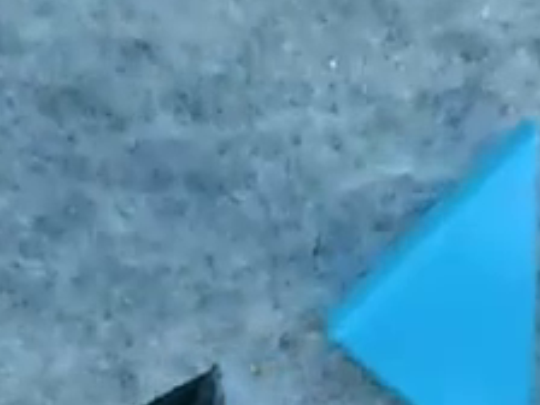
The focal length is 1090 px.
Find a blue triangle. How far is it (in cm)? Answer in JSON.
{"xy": [437, 321], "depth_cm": 12.2}
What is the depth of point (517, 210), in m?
0.118
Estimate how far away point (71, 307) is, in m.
0.132
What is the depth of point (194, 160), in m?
0.125
